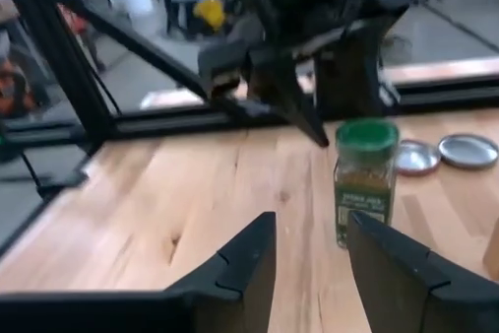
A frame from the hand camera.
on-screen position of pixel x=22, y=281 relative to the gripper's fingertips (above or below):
below
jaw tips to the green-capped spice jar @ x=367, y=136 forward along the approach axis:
122 millimeters
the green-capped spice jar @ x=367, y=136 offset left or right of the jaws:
49 millimeters to the right
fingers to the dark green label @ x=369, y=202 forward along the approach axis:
113 millimeters
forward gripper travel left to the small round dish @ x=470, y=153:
242 millimeters
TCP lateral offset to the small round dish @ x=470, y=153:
198 millimeters to the right
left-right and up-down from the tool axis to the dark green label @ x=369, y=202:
53 millimeters to the right, 44 millimeters down
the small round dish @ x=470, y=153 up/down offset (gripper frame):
47 millimeters down
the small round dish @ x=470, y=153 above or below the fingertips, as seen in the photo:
above
